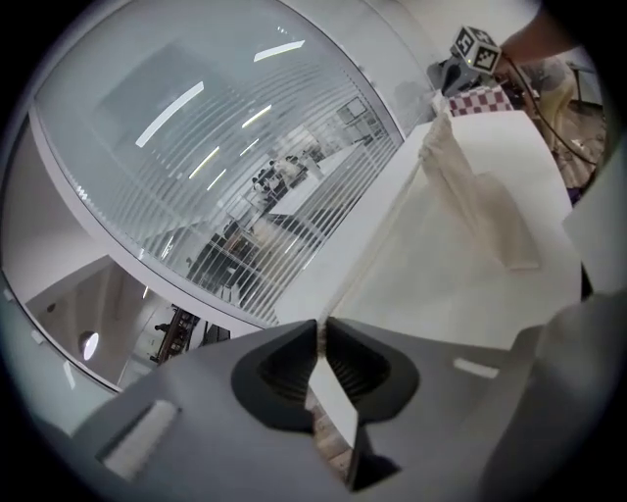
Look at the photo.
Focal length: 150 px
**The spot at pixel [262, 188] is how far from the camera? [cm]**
41.5 centimetres

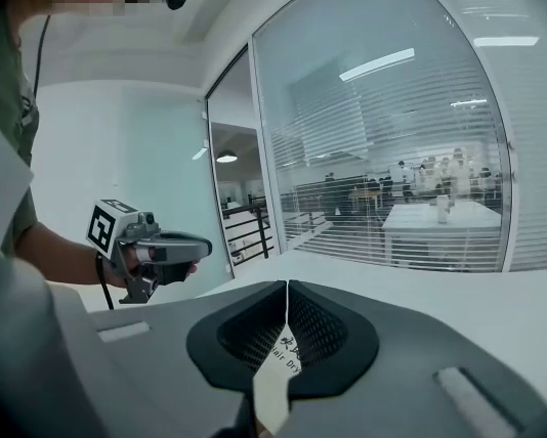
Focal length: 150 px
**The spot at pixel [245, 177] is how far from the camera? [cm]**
301.8 centimetres

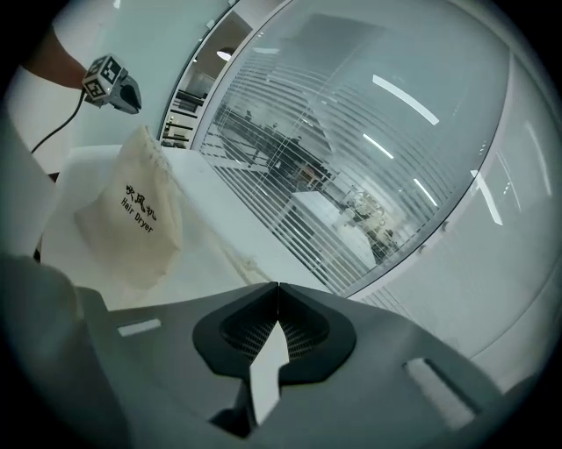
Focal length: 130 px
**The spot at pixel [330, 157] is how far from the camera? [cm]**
37.4 centimetres

